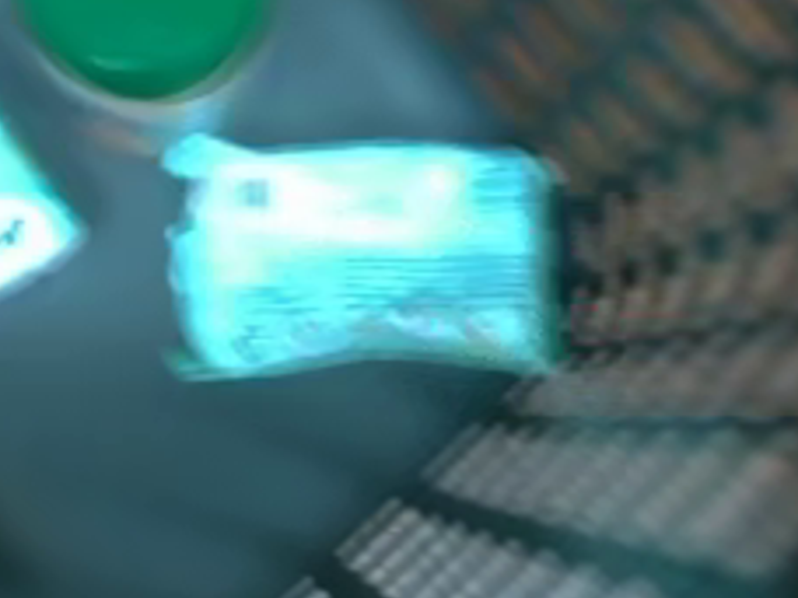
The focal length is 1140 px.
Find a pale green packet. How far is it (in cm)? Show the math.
Location: (358, 253)
Opposite edges: (174, 257), (552, 252)
Size in the image = √((552 - 174)² + (257 - 252)²) = 378 px
True size ≈ 12.0 cm
Distance from the camera = focal length · true size / size in the image = 1140 · 12.0 / 378 = 36.2 cm
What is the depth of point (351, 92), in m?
0.38
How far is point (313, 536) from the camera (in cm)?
36.9
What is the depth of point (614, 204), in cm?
34.8
